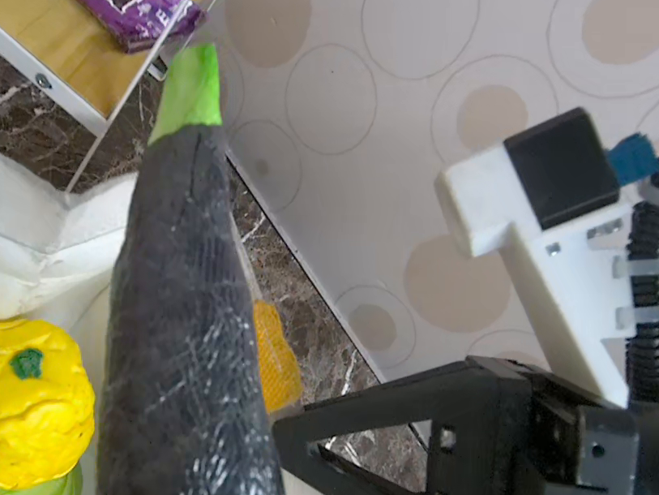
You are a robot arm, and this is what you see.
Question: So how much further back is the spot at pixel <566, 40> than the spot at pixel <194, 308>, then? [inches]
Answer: 16.9

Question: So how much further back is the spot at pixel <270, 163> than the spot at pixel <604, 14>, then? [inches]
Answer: 6.5

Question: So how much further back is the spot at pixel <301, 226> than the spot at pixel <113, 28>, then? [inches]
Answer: 14.9

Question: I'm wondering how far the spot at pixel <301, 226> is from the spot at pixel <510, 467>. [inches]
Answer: 20.0

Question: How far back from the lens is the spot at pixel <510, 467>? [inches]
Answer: 7.2

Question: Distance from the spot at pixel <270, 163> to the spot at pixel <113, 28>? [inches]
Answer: 14.6

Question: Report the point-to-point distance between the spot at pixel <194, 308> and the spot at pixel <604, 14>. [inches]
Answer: 19.7

